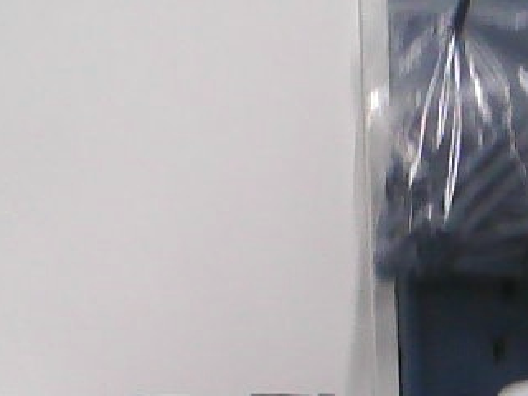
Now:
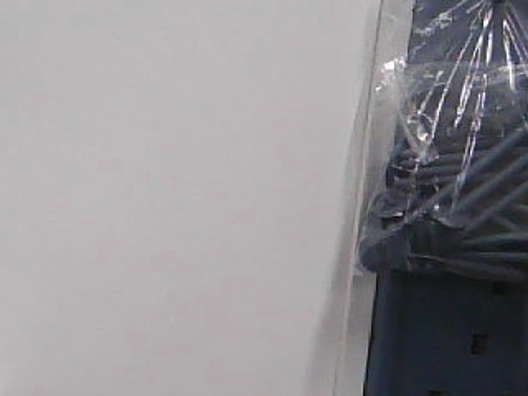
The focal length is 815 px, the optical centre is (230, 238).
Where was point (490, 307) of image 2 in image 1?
[503, 305]
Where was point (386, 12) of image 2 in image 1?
[364, 60]
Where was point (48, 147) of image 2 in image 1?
[89, 214]
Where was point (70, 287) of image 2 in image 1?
[121, 338]
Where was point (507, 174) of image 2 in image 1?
[490, 176]
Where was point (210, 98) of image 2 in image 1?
[223, 153]
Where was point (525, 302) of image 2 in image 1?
out of view
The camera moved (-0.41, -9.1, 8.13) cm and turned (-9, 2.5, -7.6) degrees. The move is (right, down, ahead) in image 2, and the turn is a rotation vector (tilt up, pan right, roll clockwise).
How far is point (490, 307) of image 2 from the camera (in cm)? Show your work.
In image 1: (503, 305)
Lens distortion: small
Without the rotation = (503, 305) rotated by (9, -2.5, 7.6) degrees = (460, 210)
Parallax in y = 210 - 307 = -97 px
Pixels from centre = 210 - 238 = -28 px
Depth = (focal length · move down - pixels from centre · move ahead) / parallax = (815 · (-9.1) - (-28) · 8.13) / (-97) = (-7416.5 - (-227.64)) / (-97) = -7188.86 / (-97) = 74.1 cm
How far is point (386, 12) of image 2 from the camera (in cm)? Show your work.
In image 1: (364, 60)
Lens distortion: small
Without the rotation = (364, 60) rotated by (9, -2.5, 7.6) degrees = (365, -60)
Parallax in y = -60 - 12 = -72 px
Pixels from centre = -60 - 238 = -298 px
Depth = (focal length · move down - pixels from centre · move ahead) / parallax = (815 · (-9.1) - (-298) · 8.13) / (-72) = (-7416.5 - (-2422.74)) / (-72) = -4993.76 / (-72) = 69.4 cm
